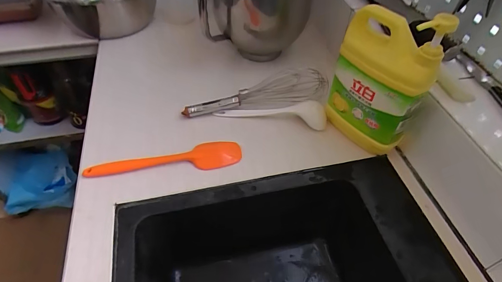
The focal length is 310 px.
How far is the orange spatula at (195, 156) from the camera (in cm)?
53.9
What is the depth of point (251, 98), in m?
0.612
